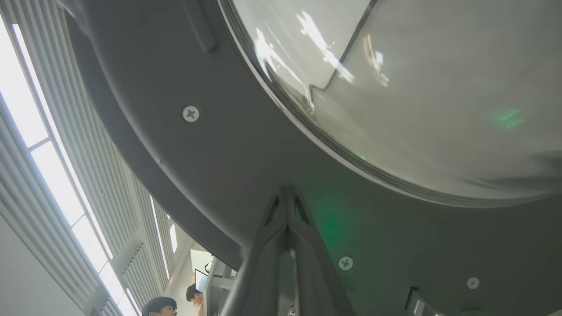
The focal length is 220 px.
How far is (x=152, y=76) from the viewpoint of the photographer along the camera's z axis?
10.9 cm

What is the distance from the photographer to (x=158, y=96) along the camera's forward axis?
110 mm

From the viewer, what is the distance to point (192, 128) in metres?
0.114
